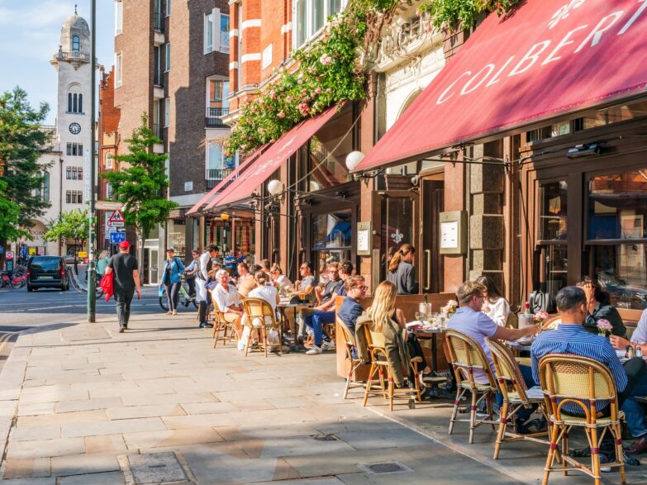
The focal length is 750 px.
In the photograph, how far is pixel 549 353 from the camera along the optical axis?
5250mm

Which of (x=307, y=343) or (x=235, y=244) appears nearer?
(x=307, y=343)

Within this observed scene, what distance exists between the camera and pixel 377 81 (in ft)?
45.5

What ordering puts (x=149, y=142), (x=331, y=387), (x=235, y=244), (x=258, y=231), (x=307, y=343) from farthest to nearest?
(x=149, y=142)
(x=235, y=244)
(x=258, y=231)
(x=307, y=343)
(x=331, y=387)

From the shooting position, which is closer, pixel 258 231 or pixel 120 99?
pixel 258 231

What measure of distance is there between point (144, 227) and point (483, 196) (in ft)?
84.5

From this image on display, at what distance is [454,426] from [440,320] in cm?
172

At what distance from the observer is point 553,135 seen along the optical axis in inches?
355

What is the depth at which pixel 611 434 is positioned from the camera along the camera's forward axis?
574cm

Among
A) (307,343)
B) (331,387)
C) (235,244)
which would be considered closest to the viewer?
(331,387)

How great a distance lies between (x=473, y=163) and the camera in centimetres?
972

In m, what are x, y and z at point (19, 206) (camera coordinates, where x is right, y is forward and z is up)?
(-21.49, 52.53, 2.51)

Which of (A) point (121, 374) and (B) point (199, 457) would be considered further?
(A) point (121, 374)

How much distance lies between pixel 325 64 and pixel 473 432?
934 cm

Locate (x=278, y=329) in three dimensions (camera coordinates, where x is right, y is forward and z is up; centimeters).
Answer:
(-75, 1227, -143)

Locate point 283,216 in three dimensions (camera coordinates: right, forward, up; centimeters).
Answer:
(-103, 1929, 66)

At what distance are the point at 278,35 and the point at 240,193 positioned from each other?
24.6 ft

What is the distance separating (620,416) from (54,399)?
583cm

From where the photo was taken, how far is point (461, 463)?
5600 millimetres

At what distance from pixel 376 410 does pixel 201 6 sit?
3345 centimetres

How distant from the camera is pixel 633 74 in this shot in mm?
5067

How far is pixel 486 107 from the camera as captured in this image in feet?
22.3

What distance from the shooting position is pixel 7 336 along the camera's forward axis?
14969 millimetres
